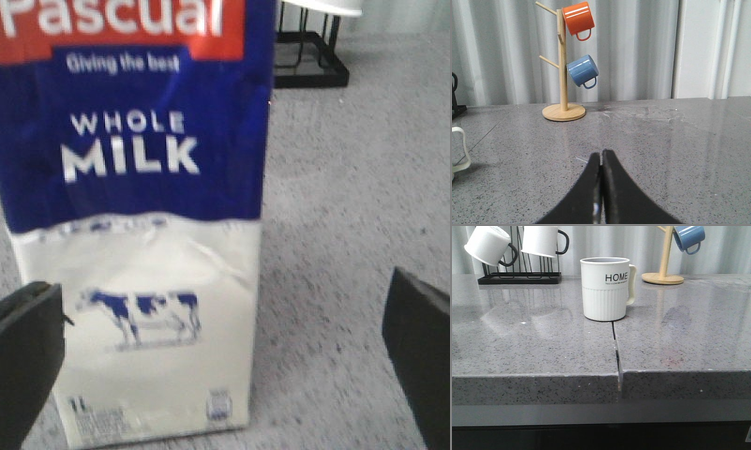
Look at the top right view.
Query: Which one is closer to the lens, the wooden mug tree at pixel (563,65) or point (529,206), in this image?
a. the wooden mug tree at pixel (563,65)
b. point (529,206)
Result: b
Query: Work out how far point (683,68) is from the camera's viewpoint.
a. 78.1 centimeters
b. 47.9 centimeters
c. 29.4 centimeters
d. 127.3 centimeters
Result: a
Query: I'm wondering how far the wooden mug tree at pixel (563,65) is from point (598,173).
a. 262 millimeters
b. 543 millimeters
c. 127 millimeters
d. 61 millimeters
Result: b
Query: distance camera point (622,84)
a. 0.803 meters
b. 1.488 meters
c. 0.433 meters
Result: a
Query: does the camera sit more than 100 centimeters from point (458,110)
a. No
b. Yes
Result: a
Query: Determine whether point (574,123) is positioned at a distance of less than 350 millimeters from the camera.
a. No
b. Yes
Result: a
